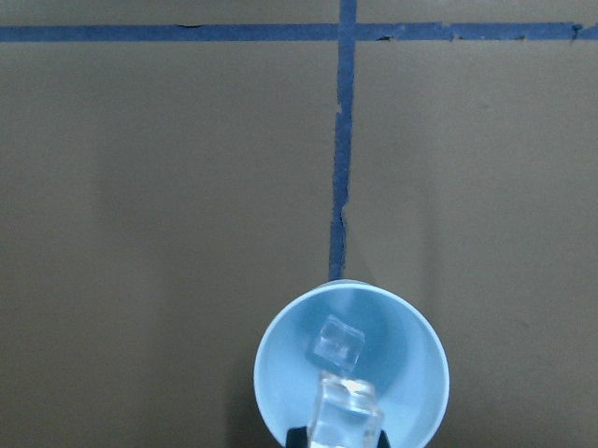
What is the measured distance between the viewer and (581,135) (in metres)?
0.239

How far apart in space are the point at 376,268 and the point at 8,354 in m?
0.238

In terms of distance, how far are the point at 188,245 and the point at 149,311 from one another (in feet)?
0.155

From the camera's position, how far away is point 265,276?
0.257 meters

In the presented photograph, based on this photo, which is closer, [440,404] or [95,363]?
[440,404]

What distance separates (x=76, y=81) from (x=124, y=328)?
15.5 cm

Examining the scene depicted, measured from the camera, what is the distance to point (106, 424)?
26.9 cm

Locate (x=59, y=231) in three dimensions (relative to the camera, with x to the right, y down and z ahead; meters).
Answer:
(-0.150, 0.005, 0.270)

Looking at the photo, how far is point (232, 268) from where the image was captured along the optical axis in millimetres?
259

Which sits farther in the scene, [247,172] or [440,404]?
[247,172]

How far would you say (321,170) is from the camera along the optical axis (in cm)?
25.3

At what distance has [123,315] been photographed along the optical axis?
26.6cm

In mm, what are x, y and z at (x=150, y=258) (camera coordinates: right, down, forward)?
(-91, 22, 264)

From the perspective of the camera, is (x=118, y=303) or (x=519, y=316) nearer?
(x=519, y=316)

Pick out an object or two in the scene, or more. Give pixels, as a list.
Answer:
- clear glassy ice cube [345, 414]

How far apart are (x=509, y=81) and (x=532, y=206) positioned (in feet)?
0.234

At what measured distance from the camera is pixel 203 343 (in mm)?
262

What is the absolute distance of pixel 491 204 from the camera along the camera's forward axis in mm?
244
